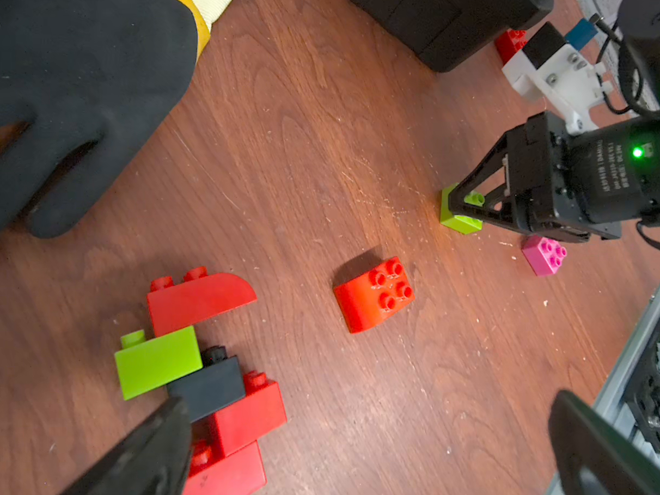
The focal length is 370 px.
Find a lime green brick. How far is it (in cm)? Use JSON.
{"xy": [165, 358], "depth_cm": 16.3}
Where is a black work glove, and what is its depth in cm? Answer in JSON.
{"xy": [67, 43], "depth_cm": 19.4}
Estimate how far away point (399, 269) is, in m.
0.259
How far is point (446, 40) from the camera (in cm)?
33.2
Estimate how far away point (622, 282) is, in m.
0.458
